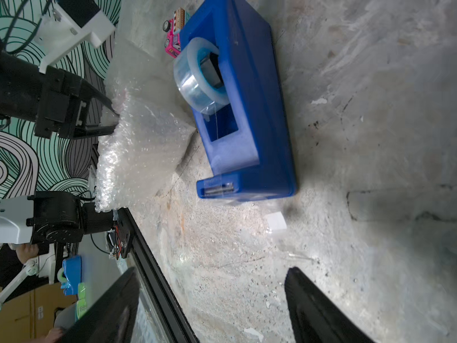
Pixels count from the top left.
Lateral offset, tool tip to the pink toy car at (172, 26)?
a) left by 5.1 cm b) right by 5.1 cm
a

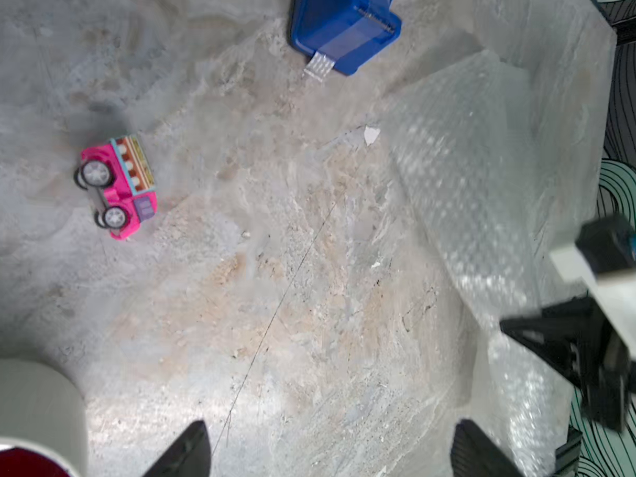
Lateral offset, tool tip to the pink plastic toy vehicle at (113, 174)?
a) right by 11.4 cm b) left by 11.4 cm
b

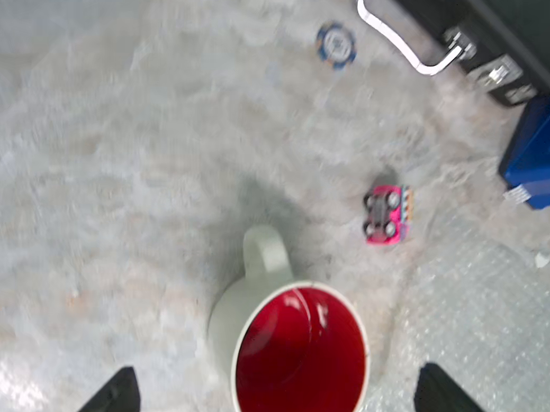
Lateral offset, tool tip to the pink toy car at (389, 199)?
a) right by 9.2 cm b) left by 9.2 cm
a

